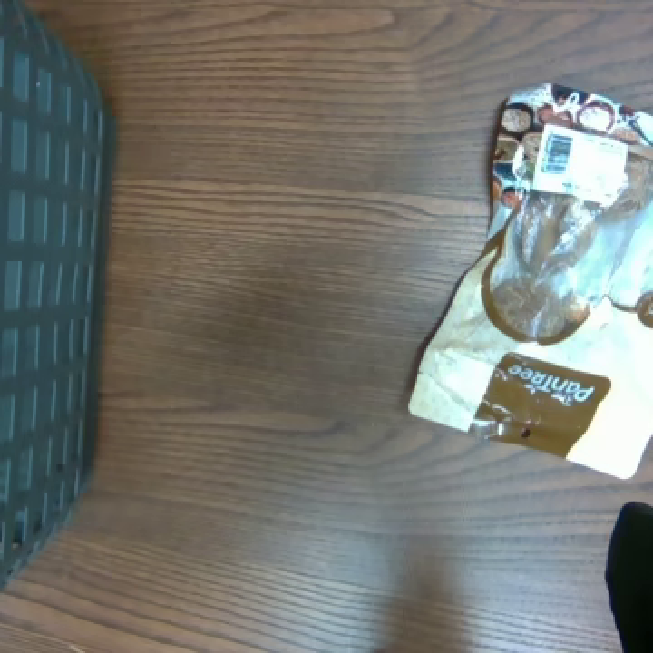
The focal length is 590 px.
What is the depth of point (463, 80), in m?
0.392
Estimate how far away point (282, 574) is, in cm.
44.3
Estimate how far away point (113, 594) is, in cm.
47.5
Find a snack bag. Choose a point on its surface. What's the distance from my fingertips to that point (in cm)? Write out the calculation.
Where the fingertips would meet: pixel (283, 537), depth ~ 9.5 cm
Snack bag: pixel (550, 365), depth ~ 37.0 cm
Ahead = object depth - fingertip depth = 37.0 - 9.5 = 27.5 cm
Right of the fingertips ~ 16.5 cm
Down from the fingertips ~ -1.1 cm
Total distance = sqrt(ahead**2 + right**2 + down**2) = sqrt(27.5**2 + 16.5**2 + (-1.1)**2) = 32.1 cm
